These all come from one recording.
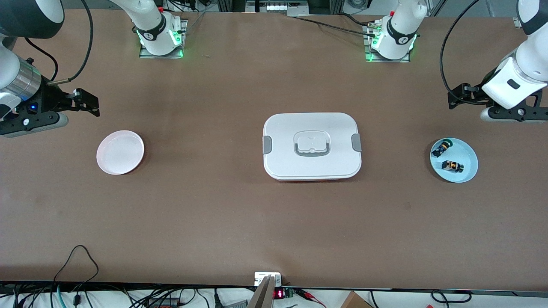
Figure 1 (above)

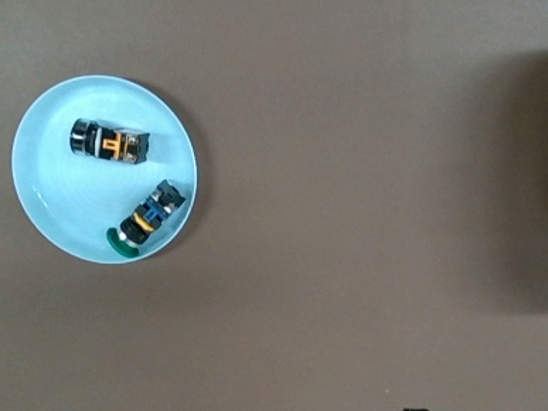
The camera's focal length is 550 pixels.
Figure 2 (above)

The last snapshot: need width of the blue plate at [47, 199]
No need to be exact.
7 inches

